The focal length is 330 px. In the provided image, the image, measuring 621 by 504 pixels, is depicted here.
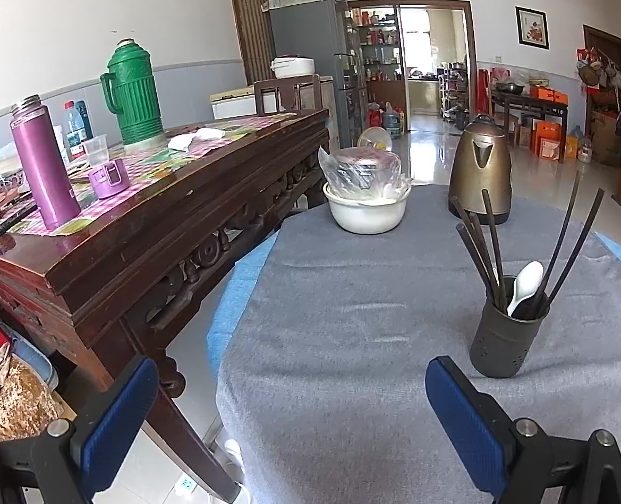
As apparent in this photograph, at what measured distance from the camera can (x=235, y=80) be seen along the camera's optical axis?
227.0 cm

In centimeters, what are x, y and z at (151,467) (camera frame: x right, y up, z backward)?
(-49.9, -68.7, -78.3)

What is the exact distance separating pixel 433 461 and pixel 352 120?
10.620 feet

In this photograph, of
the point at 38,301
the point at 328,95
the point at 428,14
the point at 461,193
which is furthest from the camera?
the point at 428,14

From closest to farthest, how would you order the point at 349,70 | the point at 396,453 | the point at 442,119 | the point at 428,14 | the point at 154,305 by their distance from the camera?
the point at 396,453
the point at 154,305
the point at 349,70
the point at 428,14
the point at 442,119

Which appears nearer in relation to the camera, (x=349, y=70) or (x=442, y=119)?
(x=349, y=70)

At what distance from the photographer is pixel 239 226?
64.0 centimetres

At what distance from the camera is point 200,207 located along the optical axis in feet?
1.708

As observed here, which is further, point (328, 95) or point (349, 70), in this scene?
point (349, 70)

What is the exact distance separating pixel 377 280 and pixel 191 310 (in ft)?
1.042

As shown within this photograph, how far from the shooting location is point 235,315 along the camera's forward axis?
49.0 cm

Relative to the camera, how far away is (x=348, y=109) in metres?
2.917

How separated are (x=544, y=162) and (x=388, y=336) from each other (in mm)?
3983

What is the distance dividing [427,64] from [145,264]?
505.2 centimetres

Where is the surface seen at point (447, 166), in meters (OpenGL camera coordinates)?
(1.351, 0.849, -2.952)

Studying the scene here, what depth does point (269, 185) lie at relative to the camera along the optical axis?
0.737m

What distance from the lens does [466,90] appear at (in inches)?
160.47

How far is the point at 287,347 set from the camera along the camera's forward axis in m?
0.426

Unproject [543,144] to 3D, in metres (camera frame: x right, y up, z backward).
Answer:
(2.934, 1.371, -3.171)

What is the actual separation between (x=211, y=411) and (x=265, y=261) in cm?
70.2

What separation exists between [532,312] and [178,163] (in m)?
0.590

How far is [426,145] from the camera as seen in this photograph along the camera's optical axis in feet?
12.088

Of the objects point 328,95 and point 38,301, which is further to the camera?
point 328,95
